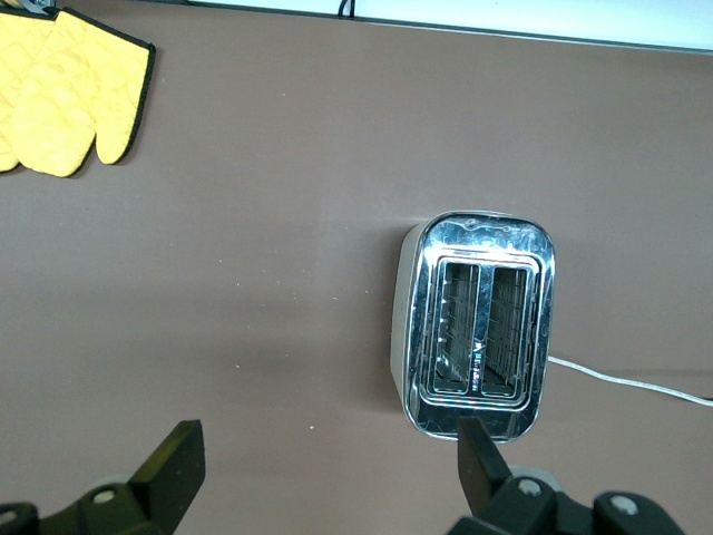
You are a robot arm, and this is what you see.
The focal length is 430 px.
the toaster located at (471,320) distance to camera = 48cm
the toaster located at (471,320) L/R = Right
